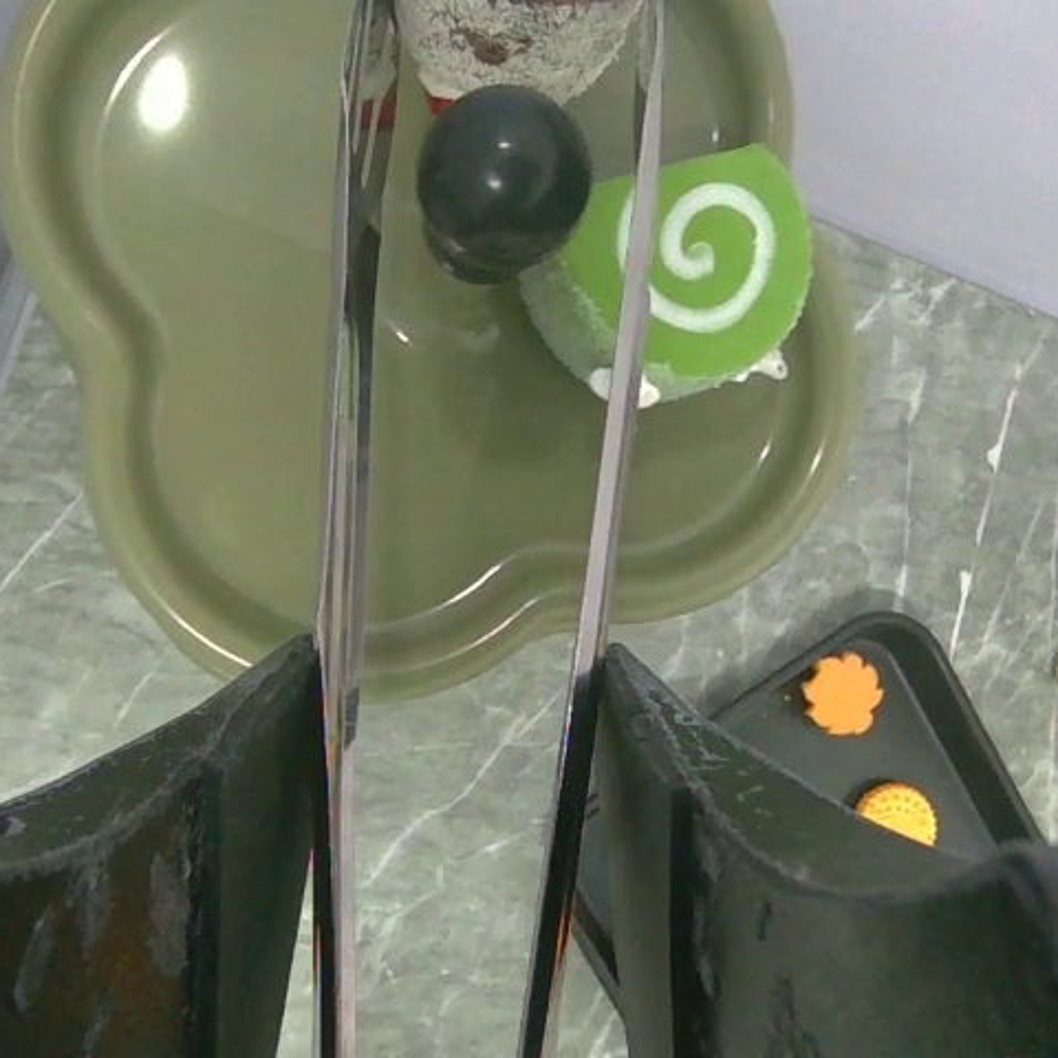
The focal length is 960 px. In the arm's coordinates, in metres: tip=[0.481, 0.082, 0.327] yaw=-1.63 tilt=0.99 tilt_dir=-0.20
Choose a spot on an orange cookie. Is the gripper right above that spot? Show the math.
Orange cookie: at (889, 794)
Where the gripper would land: (409, 637)
Offset right in the image ~ 0.285 m
Offset up in the image ~ -0.085 m
Image right, in the arm's axes = (cos(yaw), sin(yaw)) = (cos(-1.63), sin(-1.63)) = (-0.059, -0.998)
Image up, in the arm's axes = (-sin(yaw), cos(yaw)) = (0.998, -0.059)
Move = offset right * image right + offset up * image up = 0.285 * (-0.059, -0.998) + (-0.085) * (0.998, -0.059) = (-0.102, -0.279) m
New position = tip + move = (0.481, 0.082) + (-0.102, -0.279) = (0.379, -0.197) m
Length of the move = sqrt((-0.102)**2 + (-0.279)**2) = 0.297 m
Lined up (within 0.02 m)? 0.297 >= 0.02, so no
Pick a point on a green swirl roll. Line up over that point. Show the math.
Green swirl roll: at (732, 247)
Where the gripper would land: (409, 637)
Offset right in the image ~ 0.061 m
Offset up in the image ~ 0.083 m
Image right, in the arm's axes = (cos(yaw), sin(yaw)) = (cos(-1.63), sin(-1.63)) = (-0.059, -0.998)
Image up, in the arm's axes = (-sin(yaw), cos(yaw)) = (0.998, -0.059)
Move = offset right * image right + offset up * image up = 0.061 * (-0.059, -0.998) + 0.083 * (0.998, -0.059) = (0.079, -0.066) m
New position = tip + move = (0.481, 0.082) + (0.079, -0.066) = (0.560, 0.016) m
Length of the move = sqrt(0.079**2 + (-0.066)**2) = 0.103 m
Lined up already (within 0.02 m)? 0.103 >= 0.02, so no
